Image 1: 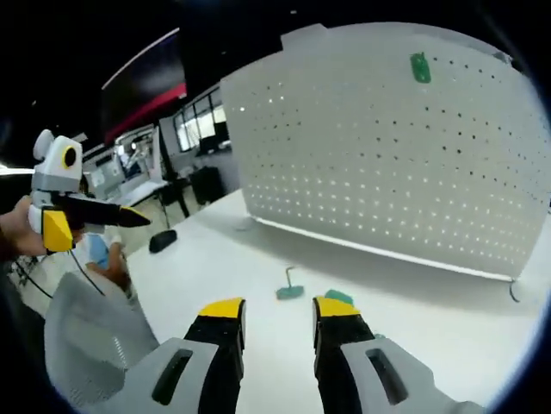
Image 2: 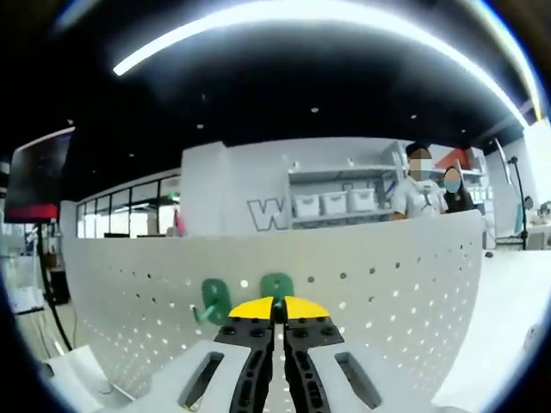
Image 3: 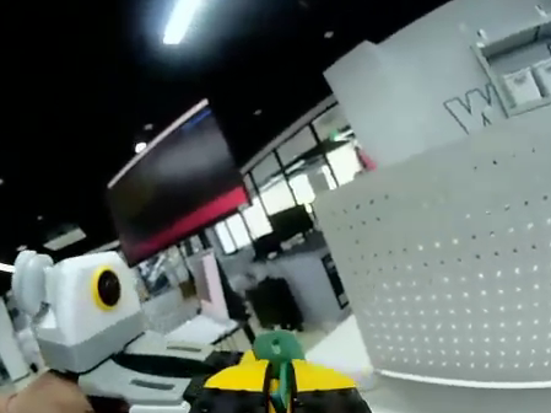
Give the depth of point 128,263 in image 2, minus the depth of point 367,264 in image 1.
-14.4 cm
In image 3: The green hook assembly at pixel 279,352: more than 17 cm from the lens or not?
no
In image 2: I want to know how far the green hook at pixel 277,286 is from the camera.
12.9 cm
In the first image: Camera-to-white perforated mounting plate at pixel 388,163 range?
22.6 cm
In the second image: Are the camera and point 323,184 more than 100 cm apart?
yes
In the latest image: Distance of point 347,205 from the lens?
38.2 cm
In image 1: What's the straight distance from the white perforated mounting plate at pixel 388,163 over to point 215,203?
57.9 cm
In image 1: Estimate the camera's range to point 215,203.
64.9 cm
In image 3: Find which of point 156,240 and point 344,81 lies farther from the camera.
point 344,81
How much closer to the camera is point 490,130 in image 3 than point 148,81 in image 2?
105.1 cm
